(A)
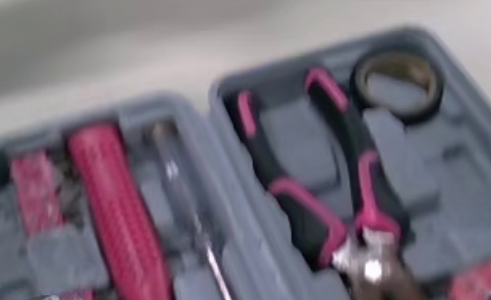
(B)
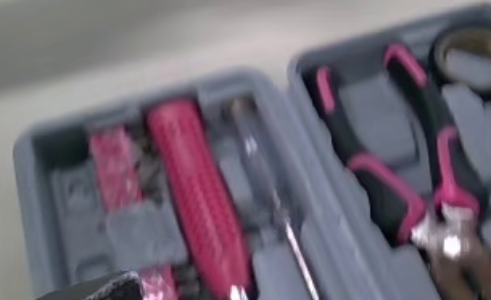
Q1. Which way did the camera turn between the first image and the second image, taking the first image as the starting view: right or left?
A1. left

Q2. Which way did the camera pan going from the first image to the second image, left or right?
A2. left

